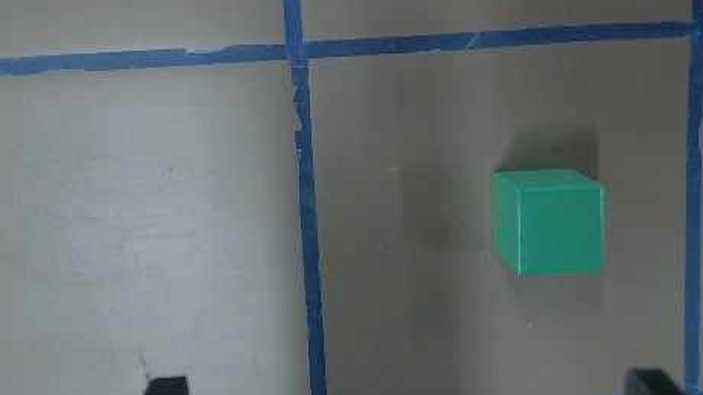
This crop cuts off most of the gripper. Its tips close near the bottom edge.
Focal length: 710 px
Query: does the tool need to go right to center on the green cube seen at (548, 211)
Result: yes
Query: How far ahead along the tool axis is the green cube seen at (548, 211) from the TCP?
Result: I'd say 0.226m.
